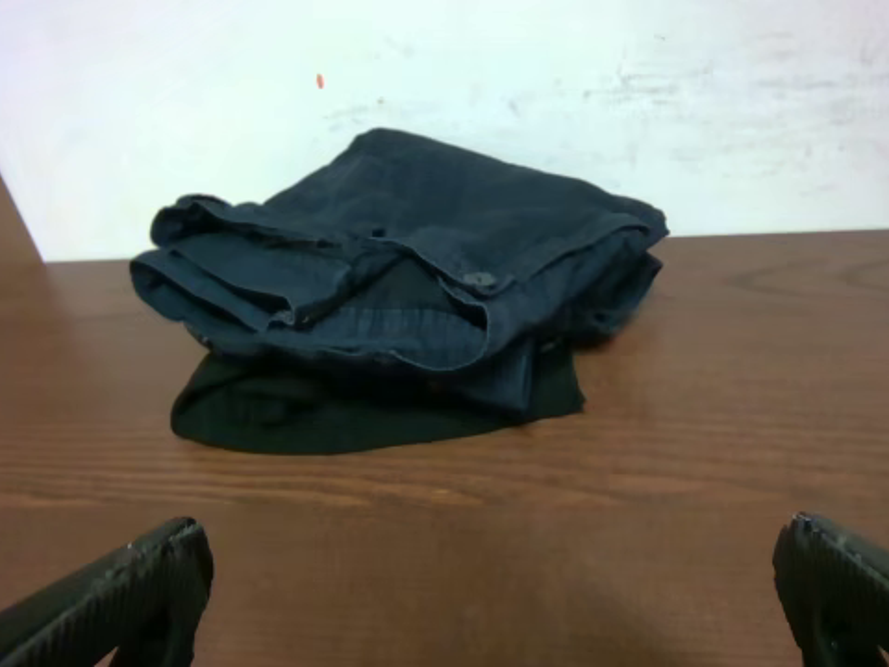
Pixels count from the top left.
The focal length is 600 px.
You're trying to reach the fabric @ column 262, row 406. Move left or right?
Going by the photo, left.
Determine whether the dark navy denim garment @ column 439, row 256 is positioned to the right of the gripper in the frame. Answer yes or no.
No
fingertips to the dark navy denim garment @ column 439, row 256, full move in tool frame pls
Move the gripper 30 mm left, 33 mm down and 238 mm forward.
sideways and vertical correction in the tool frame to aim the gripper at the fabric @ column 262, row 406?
The in-plane displacement from the gripper axis to the fabric @ column 262, row 406 amounts to 145 mm left and 132 mm down.
